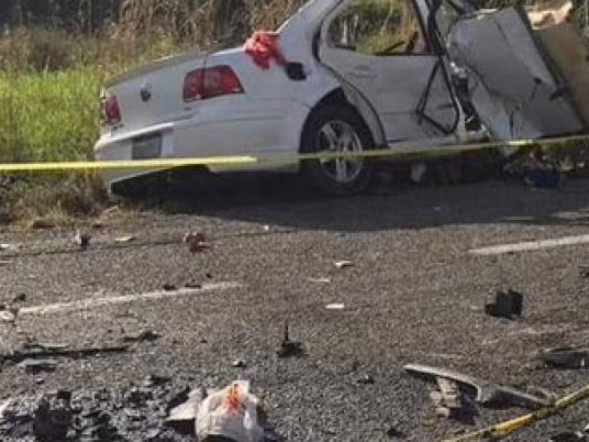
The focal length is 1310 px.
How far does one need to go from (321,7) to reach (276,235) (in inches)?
83.8

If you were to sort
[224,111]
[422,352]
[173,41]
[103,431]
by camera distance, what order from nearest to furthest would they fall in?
[103,431] < [422,352] < [224,111] < [173,41]

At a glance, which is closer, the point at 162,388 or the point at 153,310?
the point at 162,388

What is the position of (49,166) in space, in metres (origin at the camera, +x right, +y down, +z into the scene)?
(-1.24, -0.28, 6.82)

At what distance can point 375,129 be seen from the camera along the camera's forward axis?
9.11 m

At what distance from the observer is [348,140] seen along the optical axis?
9038 millimetres

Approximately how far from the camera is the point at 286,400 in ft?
14.7

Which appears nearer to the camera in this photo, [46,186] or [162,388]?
[162,388]

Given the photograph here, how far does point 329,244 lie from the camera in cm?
725

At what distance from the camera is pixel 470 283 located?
6131 mm

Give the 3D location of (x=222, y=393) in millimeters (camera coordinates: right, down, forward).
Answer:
(-235, 565, 4353)

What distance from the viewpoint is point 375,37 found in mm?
9558

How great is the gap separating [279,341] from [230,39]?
5556mm

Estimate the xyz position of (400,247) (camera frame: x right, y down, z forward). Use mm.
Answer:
(573, 146, 7081)

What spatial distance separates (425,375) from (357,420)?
1.66 feet

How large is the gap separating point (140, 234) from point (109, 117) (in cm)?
154

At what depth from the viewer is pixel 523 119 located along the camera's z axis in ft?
30.4

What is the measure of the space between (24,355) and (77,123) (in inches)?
226

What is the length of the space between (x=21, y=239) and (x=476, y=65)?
340cm

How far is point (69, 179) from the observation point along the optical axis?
9.05 meters

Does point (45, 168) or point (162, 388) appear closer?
point (162, 388)

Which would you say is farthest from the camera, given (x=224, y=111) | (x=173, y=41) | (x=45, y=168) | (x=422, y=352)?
(x=173, y=41)

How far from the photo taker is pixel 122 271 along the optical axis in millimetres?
6683
